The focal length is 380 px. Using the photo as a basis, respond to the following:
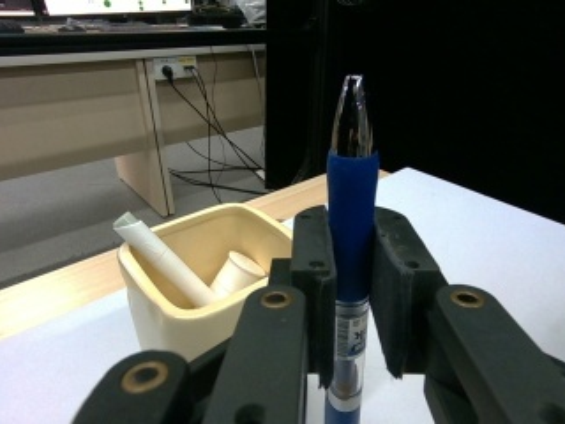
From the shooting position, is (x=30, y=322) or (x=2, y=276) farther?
(x=2, y=276)

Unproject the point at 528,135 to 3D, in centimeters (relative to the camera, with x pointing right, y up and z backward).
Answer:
(61.3, 19.1, -90.0)

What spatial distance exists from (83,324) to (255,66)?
5.335 ft

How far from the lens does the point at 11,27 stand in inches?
54.71

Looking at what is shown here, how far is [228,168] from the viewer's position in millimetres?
2130

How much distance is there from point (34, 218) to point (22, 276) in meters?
0.458

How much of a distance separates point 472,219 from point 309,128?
1078 mm

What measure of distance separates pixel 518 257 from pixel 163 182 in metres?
1.570

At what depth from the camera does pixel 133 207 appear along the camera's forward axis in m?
1.929

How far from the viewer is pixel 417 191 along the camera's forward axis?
51.3cm

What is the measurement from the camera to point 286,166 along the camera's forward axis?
1.566 metres

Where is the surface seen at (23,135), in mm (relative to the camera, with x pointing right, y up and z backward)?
(-868, 259, -1363)

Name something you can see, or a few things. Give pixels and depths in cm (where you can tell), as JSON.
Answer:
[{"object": "cream holder", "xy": [173, 304]}, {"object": "pen", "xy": [350, 257], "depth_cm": 9.5}, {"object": "rolled white paper", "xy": [163, 257], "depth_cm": 20.8}]

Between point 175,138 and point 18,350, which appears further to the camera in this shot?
point 175,138

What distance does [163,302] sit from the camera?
171mm

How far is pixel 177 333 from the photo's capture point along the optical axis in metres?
0.169

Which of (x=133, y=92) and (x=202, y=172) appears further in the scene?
(x=202, y=172)

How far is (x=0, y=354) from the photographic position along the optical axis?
29.2 centimetres
